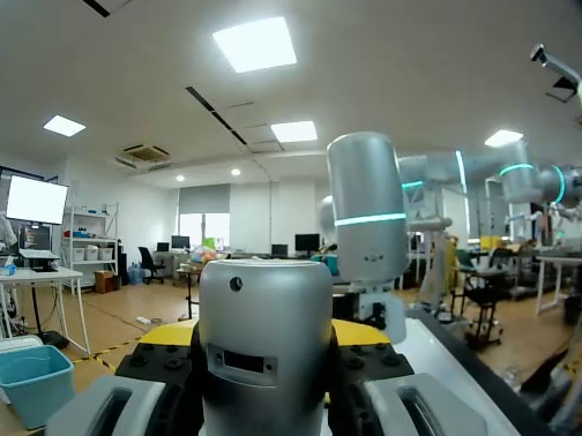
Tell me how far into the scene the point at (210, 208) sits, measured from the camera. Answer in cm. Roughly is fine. 560 centimeters.
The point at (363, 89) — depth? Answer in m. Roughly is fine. 2.37 meters.
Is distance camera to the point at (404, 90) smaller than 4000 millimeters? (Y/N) Y.
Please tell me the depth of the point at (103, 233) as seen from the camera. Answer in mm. 3937 millimeters.
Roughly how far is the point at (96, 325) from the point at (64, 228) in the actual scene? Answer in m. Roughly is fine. 2.47 meters.
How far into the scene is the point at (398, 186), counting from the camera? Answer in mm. 293 millimeters.
